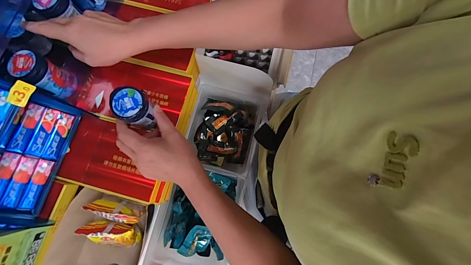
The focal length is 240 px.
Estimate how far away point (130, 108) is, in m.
0.342
